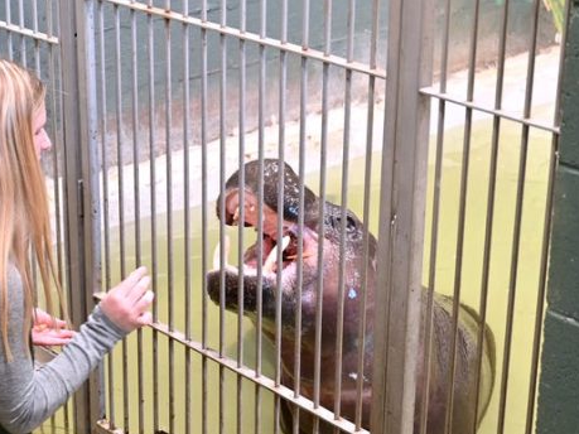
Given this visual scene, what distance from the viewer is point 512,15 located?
754 cm

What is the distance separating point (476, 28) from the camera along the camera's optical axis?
2617 mm

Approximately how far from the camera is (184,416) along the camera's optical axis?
4.04m

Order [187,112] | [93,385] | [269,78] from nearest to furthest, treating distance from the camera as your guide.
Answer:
1. [187,112]
2. [93,385]
3. [269,78]

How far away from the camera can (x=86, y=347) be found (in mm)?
3045

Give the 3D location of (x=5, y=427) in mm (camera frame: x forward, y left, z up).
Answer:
(2992, 619, -459)

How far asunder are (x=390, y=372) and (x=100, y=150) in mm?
1255

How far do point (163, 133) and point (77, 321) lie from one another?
1555 millimetres

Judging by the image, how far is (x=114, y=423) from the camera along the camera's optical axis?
13.8 ft

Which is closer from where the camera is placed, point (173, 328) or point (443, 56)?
point (443, 56)

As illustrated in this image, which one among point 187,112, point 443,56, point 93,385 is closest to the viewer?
point 443,56

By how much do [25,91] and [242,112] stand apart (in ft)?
1.86

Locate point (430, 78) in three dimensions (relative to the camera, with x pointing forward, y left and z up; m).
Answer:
(2.87, -0.28, 0.28)

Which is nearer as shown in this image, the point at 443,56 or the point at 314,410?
the point at 443,56

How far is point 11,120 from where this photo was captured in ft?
9.35

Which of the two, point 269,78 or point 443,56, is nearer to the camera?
point 443,56

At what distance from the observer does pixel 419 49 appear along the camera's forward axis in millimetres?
2822

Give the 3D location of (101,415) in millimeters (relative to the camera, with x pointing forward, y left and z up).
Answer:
(4206, 572, -607)

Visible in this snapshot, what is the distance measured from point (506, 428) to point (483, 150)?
7.86 ft

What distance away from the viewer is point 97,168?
152 inches

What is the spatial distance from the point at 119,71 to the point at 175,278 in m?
1.74

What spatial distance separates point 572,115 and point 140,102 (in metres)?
3.17

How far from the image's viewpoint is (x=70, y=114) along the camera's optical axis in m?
3.76
